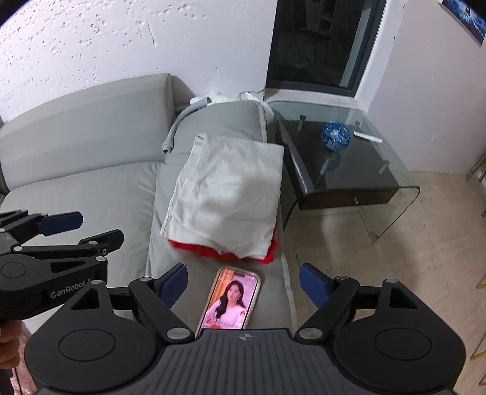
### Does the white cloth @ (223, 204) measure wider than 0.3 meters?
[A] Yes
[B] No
B

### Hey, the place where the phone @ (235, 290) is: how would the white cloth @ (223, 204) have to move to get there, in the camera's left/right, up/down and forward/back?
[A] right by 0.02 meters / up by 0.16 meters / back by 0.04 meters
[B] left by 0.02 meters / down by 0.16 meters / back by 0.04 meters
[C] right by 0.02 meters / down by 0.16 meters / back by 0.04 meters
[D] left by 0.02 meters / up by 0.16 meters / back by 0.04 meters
C

